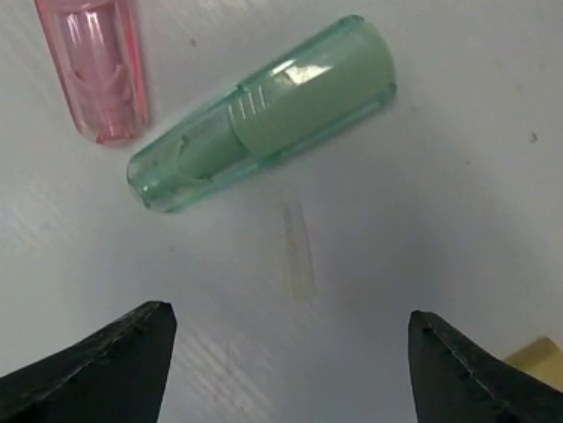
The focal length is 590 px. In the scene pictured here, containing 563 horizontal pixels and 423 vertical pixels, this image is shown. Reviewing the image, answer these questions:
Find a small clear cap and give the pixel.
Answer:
(300,250)

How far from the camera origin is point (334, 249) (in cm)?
19.6

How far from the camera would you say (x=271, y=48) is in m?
0.18

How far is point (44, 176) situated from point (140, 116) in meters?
0.04

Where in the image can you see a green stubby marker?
[265,116]

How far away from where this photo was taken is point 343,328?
20.3 centimetres

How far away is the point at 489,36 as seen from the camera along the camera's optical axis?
0.592 feet

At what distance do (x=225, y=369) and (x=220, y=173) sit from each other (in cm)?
7.1

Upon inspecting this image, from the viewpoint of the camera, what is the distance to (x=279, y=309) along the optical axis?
20.0cm

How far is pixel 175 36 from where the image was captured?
0.18 metres

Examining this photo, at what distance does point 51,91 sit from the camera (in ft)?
0.59

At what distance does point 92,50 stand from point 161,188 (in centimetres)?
4.2

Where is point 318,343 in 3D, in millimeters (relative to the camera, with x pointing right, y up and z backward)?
(13, -47, -204)

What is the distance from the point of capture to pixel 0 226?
0.19 meters

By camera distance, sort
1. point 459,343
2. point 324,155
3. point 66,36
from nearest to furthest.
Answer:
1. point 459,343
2. point 66,36
3. point 324,155

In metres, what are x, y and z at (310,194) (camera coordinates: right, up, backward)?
(0.010, 0.005, -0.191)

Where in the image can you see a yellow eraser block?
(550, 371)

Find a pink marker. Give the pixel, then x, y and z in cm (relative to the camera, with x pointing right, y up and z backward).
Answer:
(79,11), at (-5.4, 5.3, -16.3)

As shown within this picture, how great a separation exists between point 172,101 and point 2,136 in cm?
5.2

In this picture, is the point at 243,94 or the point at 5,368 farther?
the point at 5,368
